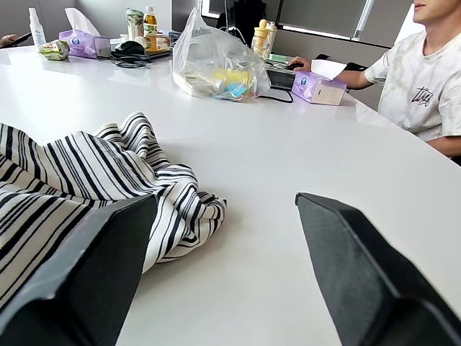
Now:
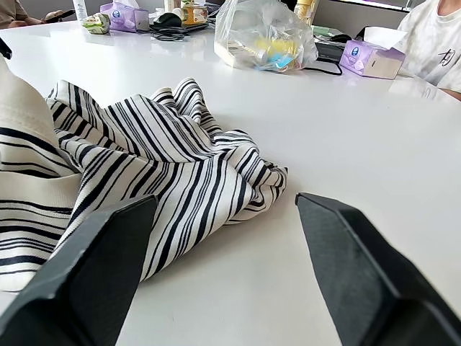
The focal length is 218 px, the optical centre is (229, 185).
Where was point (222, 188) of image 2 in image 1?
[156, 226]
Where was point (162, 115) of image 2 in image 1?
[103, 152]
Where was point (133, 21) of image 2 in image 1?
[94, 49]
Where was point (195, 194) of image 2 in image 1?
hidden
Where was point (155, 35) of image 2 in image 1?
[116, 62]
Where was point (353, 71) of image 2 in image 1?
[303, 99]
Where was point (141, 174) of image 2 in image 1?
[71, 216]
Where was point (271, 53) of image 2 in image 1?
[228, 83]
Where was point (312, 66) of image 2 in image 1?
[265, 94]
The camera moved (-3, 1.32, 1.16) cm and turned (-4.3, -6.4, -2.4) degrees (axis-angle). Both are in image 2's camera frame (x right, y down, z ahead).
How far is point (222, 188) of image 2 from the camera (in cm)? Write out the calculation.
Match in image 1: (156, 226)
Lens distortion: small
Without the rotation = (156, 226) rotated by (4.3, 6.4, 2.4) degrees = (182, 206)
Shift in x = 182 - 222 = -40 px
Pixels from centre = 182 - 229 = -47 px
Depth = (focal length · move right - pixels from centre · move ahead) / shift = (218 · (-3) - (-47) · 1.16) / (-40) = (-654 - (-54.52)) / (-40) = -599.48 / (-40) = 15.0 cm
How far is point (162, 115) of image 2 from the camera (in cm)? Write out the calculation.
Match in image 1: (103, 152)
Lens distortion: small
Without the rotation = (103, 152) rotated by (4.3, 6.4, 2.4) degrees = (134, 133)
Shift in x = 134 - 162 = -28 px
Pixels from centre = 134 - 229 = -95 px
Depth = (focal length · move right - pixels from centre · move ahead) / shift = (218 · (-3) - (-95) · 1.16) / (-28) = (-654 - (-110.2)) / (-28) = -543.8 / (-28) = 19.4 cm
